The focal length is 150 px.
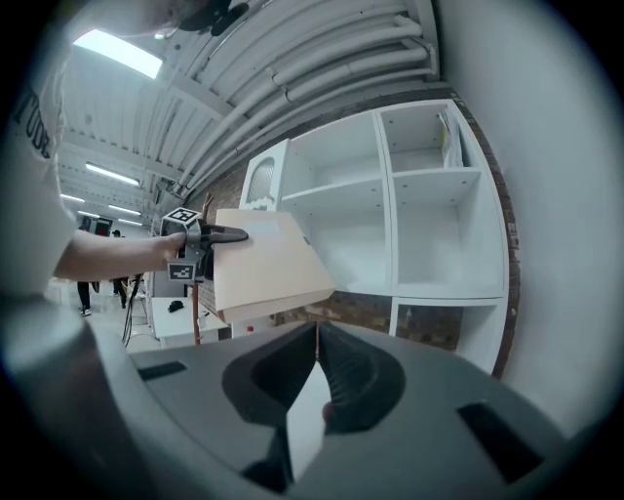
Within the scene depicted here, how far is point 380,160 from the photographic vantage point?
1.276 ft

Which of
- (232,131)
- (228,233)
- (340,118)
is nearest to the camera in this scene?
(228,233)

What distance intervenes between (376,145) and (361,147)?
0.075m

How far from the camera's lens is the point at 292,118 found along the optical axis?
1.070 m

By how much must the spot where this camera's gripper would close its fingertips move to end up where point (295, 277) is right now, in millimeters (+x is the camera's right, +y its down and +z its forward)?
(-37, 9, 210)

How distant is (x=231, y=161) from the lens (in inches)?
64.81

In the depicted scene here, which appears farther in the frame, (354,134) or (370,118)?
(354,134)

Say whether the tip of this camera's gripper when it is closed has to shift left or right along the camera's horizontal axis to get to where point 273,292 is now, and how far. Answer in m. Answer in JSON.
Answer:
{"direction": "left", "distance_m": 0.073}

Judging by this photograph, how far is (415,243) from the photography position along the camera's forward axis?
0.516 meters

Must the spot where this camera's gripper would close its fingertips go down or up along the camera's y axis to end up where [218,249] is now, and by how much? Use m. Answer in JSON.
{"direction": "up", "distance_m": 0.053}

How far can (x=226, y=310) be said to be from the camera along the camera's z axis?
0.680 ft

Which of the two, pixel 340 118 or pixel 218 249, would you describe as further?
pixel 340 118

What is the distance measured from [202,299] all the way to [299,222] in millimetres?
1823

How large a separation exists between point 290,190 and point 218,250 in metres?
0.434

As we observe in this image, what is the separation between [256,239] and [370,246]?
45.5 cm

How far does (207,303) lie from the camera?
1487 millimetres

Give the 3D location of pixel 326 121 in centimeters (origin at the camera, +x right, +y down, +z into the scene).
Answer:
(8.0, -100.3, 94.4)

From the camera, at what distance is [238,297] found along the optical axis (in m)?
0.225

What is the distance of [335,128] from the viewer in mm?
519

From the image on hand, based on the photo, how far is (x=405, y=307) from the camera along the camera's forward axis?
1.832 ft

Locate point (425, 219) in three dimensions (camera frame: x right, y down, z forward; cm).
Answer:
(43.7, -12.0, 50.3)

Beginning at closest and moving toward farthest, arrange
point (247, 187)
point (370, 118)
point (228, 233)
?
point (228, 233), point (370, 118), point (247, 187)

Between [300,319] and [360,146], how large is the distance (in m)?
0.968

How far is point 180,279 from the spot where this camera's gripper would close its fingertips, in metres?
0.280

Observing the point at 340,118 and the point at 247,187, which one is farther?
the point at 340,118

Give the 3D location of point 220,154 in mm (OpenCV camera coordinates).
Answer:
(-1116, -1111, 1382)

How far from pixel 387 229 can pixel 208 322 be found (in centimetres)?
159.0
